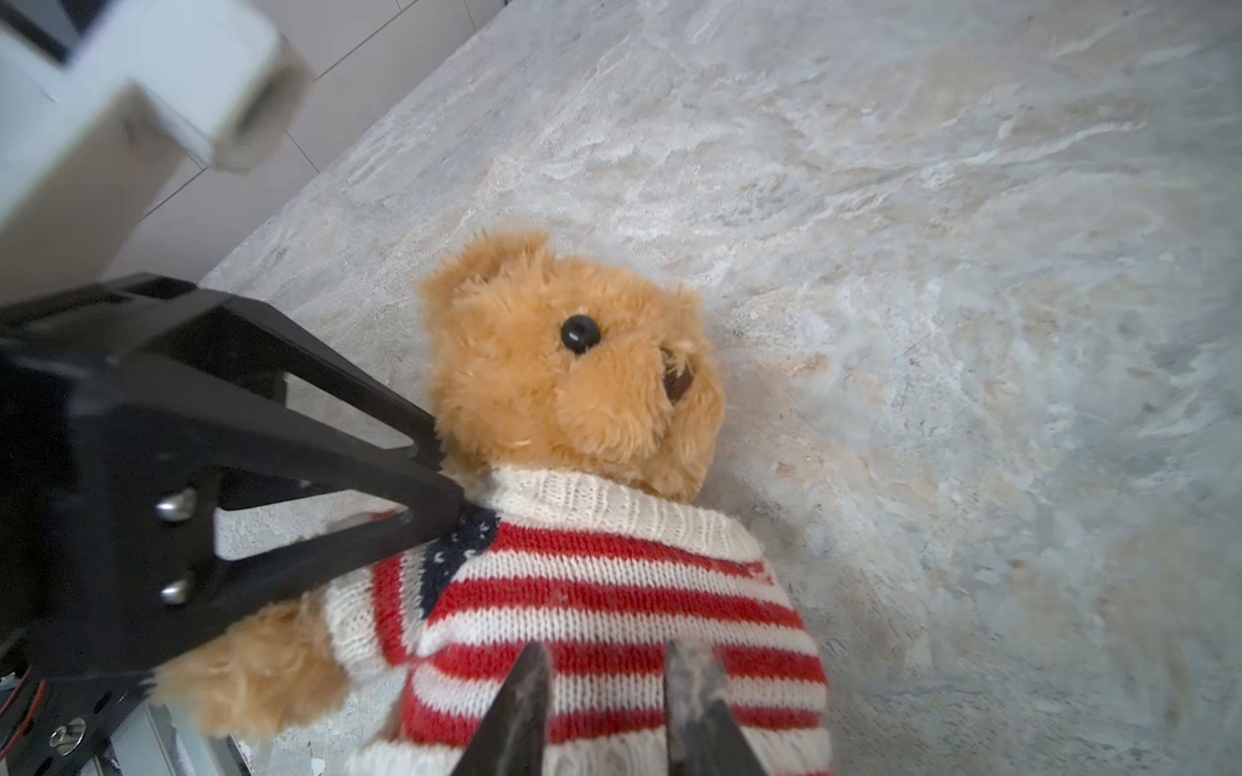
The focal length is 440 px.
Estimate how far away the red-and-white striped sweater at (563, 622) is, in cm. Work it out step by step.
Real size ≈ 14.2 cm
Edges: (329, 622), (802, 622)
Apparent size = 802 − 329 = 473 px
Distance = focal length × real size ÷ apparent size = 440 × 14.2 ÷ 473 = 13.2 cm
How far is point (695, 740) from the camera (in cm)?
6.8
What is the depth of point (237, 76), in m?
0.090
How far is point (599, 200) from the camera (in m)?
0.353
